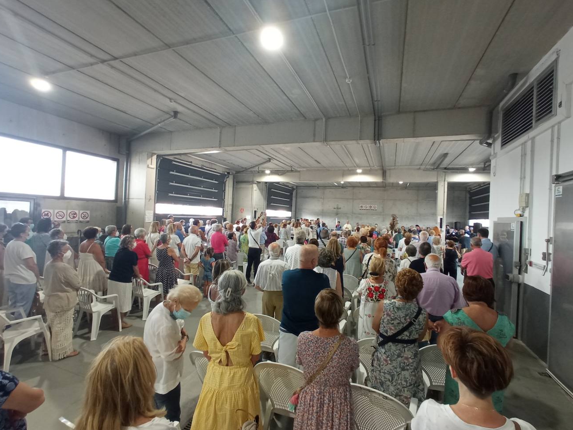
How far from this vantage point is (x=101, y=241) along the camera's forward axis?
6.38m

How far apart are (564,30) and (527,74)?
1020 millimetres

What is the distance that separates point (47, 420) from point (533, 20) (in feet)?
21.3

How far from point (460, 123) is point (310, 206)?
1621 cm

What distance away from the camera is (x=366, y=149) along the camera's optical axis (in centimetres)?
967

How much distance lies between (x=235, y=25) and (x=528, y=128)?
176 inches

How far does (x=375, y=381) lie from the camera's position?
6.57 ft

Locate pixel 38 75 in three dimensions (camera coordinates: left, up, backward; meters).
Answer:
(4.67, 2.63, -5.26)

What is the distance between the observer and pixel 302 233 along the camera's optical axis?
181 inches

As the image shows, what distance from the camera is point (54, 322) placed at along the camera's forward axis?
334cm

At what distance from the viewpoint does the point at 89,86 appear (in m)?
5.67

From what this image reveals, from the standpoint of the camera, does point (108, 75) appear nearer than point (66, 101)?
Yes

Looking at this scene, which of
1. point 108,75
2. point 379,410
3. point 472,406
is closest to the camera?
point 472,406

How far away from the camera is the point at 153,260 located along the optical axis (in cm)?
648

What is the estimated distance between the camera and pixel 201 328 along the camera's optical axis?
1801mm

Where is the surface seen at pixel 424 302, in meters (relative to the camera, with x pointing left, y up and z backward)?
(-1.47, -0.93, -2.84)

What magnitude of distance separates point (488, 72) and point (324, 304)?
4.96 meters

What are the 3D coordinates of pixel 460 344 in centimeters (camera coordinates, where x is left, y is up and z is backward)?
(-73, -55, -113)

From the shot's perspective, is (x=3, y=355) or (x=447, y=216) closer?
(x=3, y=355)

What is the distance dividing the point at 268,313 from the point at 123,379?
259 centimetres

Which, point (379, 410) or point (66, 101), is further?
point (66, 101)

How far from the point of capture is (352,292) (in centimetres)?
441

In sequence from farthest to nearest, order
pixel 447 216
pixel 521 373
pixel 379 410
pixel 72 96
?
pixel 447 216, pixel 72 96, pixel 521 373, pixel 379 410
